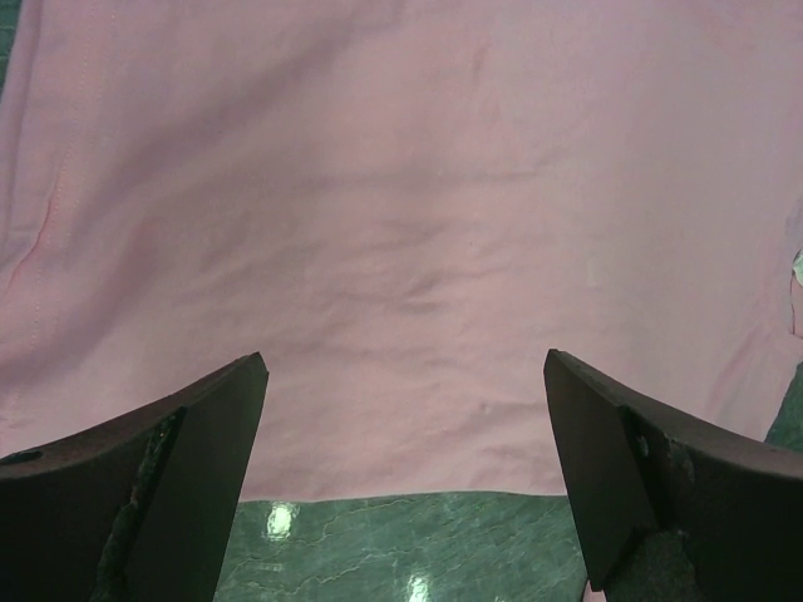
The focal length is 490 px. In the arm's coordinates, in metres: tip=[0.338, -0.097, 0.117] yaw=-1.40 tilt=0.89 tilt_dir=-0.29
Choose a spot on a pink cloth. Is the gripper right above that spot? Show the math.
Pink cloth: at (399, 200)
Where the gripper would land: (303, 321)
Gap right in the image ≈ 0.051 m
Gap up in the image ≈ 0.060 m
Image right, in the arm's axes = (cos(yaw), sin(yaw)) = (cos(-1.40), sin(-1.40)) = (0.170, -0.985)
Image up, in the arm's axes = (-sin(yaw), cos(yaw)) = (0.985, 0.170)
Move = gap right * image right + gap up * image up = 0.051 * (0.170, -0.985) + 0.060 * (0.985, 0.170) = (0.068, -0.040) m
Target = tip + move = (0.338, -0.097) + (0.068, -0.040) = (0.406, -0.137) m
Length of the move = sqrt(0.068^2 + (-0.040)^2) = 0.079 m
Lined up (within 0.02 m)? 0.079 >= 0.02, so no
